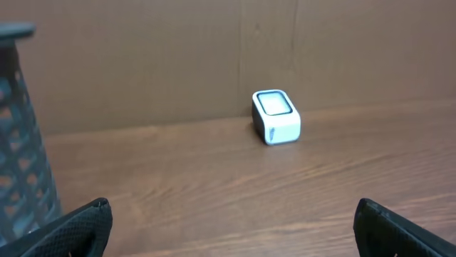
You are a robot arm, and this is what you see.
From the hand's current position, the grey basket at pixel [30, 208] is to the left.
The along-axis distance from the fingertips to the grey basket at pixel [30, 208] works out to 9 cm.
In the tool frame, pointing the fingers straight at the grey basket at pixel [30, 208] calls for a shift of 19 cm to the left and 9 cm down.
